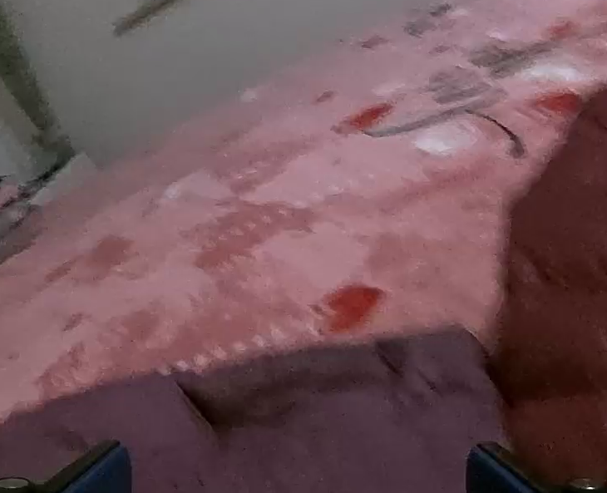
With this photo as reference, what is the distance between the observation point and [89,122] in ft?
8.096

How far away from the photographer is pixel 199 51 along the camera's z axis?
2342mm

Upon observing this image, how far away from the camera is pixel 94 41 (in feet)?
7.686

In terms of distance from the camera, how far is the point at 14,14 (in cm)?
229.6

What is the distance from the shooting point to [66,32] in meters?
2.329

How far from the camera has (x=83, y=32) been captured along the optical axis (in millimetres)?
2327

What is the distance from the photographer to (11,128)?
7.978 feet
